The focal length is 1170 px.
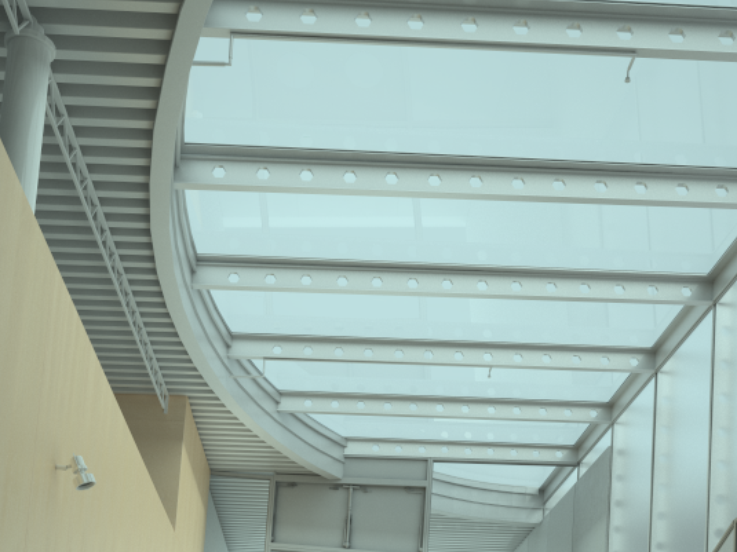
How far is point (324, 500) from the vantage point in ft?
49.1

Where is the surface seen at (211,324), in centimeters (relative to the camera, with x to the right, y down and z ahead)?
(-146, 44, 1142)

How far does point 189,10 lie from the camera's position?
21.9 feet

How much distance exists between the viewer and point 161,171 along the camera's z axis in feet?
26.6

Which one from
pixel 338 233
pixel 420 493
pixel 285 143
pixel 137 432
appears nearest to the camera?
pixel 285 143

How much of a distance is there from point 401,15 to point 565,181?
7.07 ft

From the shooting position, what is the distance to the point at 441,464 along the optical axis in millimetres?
15227

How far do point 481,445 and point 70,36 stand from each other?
30.8 feet

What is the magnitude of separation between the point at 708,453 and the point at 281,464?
6139 millimetres

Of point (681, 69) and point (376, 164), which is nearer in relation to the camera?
point (681, 69)

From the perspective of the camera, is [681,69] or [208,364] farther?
[208,364]

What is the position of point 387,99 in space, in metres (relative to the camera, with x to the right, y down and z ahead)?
(0.13, -1.06, 8.38)

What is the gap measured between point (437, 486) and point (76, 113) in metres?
8.60

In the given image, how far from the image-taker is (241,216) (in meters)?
9.86

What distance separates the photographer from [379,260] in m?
10.5

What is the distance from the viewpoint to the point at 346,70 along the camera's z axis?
26.6 feet

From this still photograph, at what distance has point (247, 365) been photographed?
12.6 m

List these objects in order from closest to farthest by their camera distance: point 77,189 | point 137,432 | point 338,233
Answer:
point 77,189
point 338,233
point 137,432

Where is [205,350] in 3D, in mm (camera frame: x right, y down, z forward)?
(-1485, 662, 11163)

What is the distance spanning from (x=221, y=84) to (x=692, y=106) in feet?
9.97

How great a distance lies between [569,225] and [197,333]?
333 centimetres

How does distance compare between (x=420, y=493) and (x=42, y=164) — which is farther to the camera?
(x=420, y=493)

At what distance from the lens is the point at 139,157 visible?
26.5 ft
